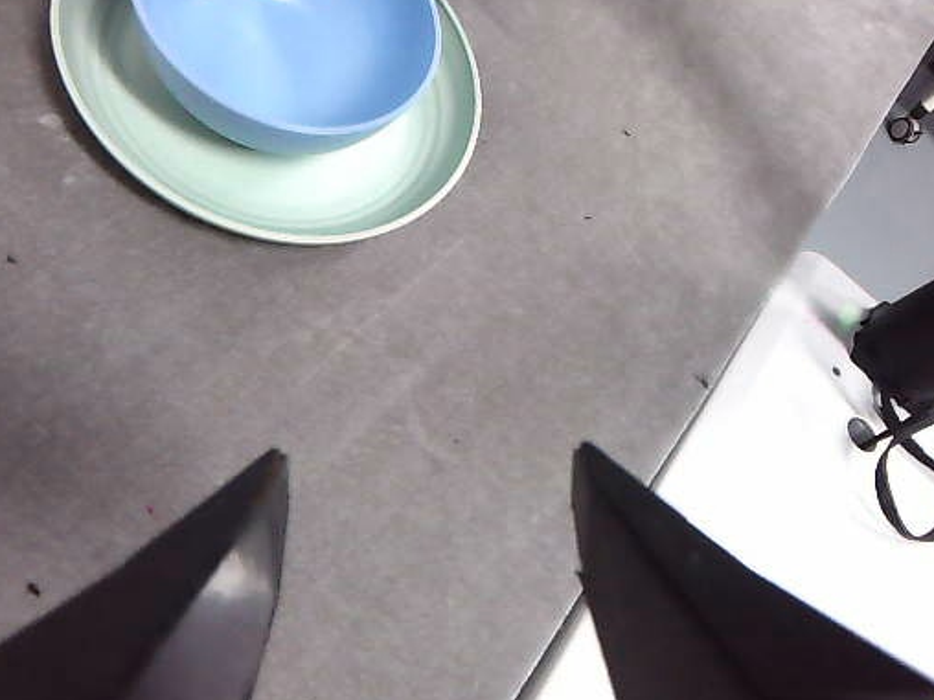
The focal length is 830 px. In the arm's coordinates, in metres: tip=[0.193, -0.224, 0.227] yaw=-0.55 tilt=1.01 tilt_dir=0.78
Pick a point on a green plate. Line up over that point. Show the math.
Green plate: at (291, 199)
Where the gripper would land: (221, 692)
Gap right in the image: about 0.001 m
Gap up in the image: about 0.201 m
Image right, in the arm's axes = (cos(yaw), sin(yaw)) = (cos(-0.55), sin(-0.55)) = (0.853, -0.523)
Image up, in the arm's axes = (-sin(yaw), cos(yaw)) = (0.523, 0.853)
Move = gap right * image right + gap up * image up = 0.001 * (0.853, -0.523) + 0.201 * (0.523, 0.853) = (0.106, 0.171) m
Target = tip + move = (0.193, -0.224) + (0.106, 0.171) = (0.299, -0.053) m
Distance to move = sqrt(0.106^2 + 0.171^2) = 0.201 m
Lined up already (within 0.02 m)? 0.201 >= 0.02, so no
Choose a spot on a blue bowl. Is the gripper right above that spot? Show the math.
Blue bowl: at (284, 2)
Where the gripper would land: (221, 692)
Gap right in the image: about -0.016 m, after correcting for the viewing angle (in raw pixels, the point is right of the landing spot)
Gap up in the image: about 0.322 m
Image right, in the arm's axes = (cos(yaw), sin(yaw)) = (cos(-0.55), sin(-0.55)) = (0.853, -0.523)
Image up, in the arm's axes = (-sin(yaw), cos(yaw)) = (0.523, 0.853)
Move = gap right * image right + gap up * image up = -0.016 * (0.853, -0.523) + 0.322 * (0.523, 0.853) = (0.155, 0.283) m
Target = tip + move = (0.193, -0.224) + (0.155, 0.283) = (0.348, 0.059) m
Distance to move = sqrt(0.155^2 + 0.283^2) = 0.323 m
Lined up (within 0.02 m)? 0.323 >= 0.02, so no
